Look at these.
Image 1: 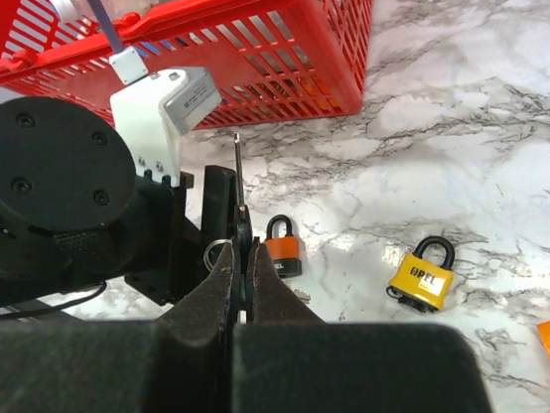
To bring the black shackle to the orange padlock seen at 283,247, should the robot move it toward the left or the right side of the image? left
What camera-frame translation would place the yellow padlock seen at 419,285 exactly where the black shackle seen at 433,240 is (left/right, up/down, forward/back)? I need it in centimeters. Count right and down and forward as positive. [+2.0, -3.7, +1.9]
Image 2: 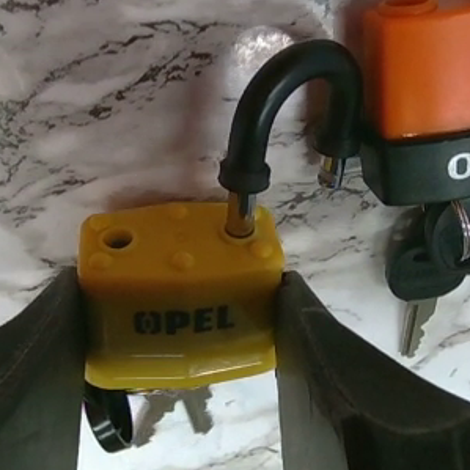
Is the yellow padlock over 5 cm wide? Nope
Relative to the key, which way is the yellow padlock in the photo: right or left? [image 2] left
